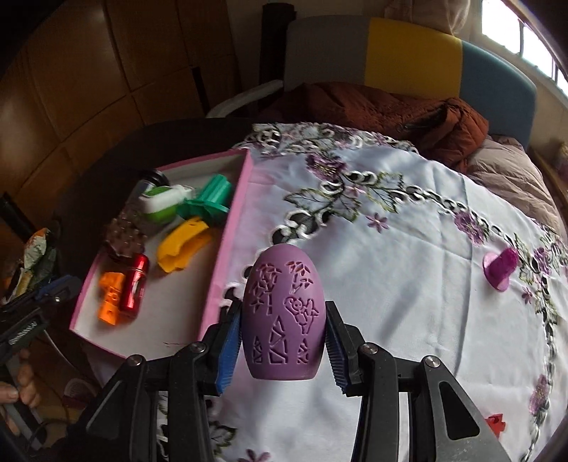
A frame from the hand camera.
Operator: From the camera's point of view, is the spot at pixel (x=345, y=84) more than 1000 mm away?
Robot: No
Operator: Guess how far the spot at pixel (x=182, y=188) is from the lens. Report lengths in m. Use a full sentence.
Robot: From where the picture was taken, the spot at pixel (x=182, y=188) is about 0.259 m away.
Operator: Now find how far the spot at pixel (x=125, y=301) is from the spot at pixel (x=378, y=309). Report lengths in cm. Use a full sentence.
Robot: The segment joining the spot at pixel (x=378, y=309) and the spot at pixel (x=125, y=301) has a length of 24.7 cm.
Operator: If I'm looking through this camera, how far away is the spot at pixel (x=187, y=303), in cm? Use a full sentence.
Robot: The camera sees the spot at pixel (x=187, y=303) at a depth of 19.4 cm.
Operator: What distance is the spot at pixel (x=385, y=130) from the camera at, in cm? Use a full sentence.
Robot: The spot at pixel (x=385, y=130) is at a depth of 45.8 cm.
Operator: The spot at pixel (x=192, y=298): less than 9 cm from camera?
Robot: No
